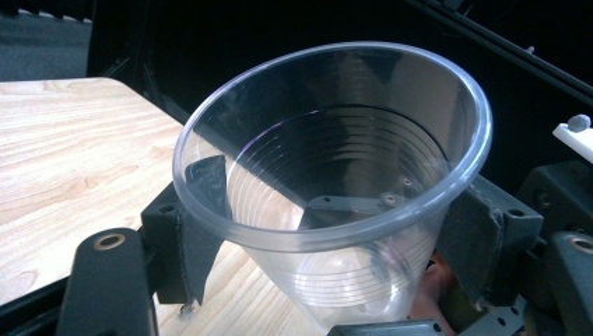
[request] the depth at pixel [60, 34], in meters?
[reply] Close to 1.810 m.
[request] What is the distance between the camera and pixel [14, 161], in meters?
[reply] Depth: 0.285 m.
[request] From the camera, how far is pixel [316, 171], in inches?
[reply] About 6.0 in.
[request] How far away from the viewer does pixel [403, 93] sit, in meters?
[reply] Approximately 0.105 m.
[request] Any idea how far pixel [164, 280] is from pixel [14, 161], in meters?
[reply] roughly 0.315 m
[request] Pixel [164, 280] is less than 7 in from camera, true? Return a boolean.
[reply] True
